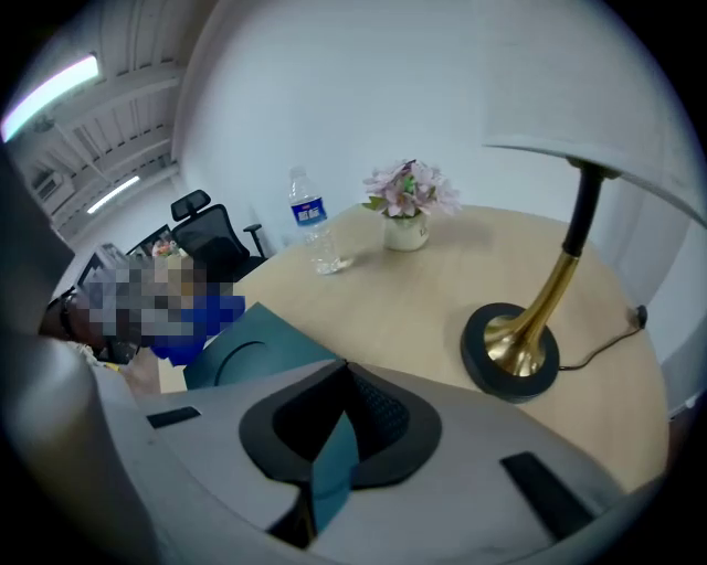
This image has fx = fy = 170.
> what depth is the surface at (335, 286) at
A. 20.4 cm
B. 55.1 cm
C. 33.6 cm
C
> Please tell me the depth of the surface at (393, 164) as seen from the camera.
A. 30.9 cm
B. 67.8 cm
A
> Measure the surface at (306, 130) to the surface at (242, 355), straight line.
A. 62.5 cm
B. 102.0 cm
C. 166.5 cm
B
> Can you estimate how far the surface at (445, 340) is from the surface at (393, 164)?
A. 18.6 cm
B. 9.9 cm
C. 34.7 cm
C
> Compared with the surface at (242, 355), is the surface at (200, 248) farther from the camera?
A. Yes
B. No
A
